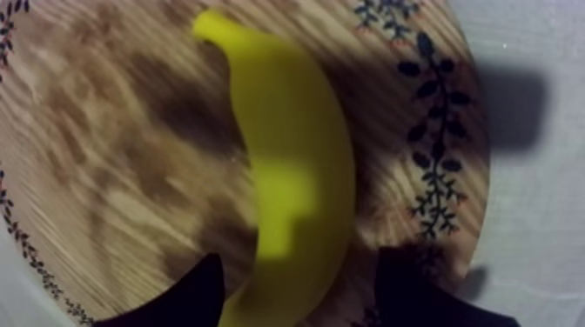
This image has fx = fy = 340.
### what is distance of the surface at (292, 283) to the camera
11.0 centimeters

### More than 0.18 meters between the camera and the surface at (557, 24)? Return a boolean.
false

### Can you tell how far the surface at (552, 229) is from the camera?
11.2 centimeters

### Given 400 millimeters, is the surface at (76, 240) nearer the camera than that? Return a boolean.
true

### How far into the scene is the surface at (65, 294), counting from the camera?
19.3 centimeters

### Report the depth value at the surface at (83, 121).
13.8 centimeters

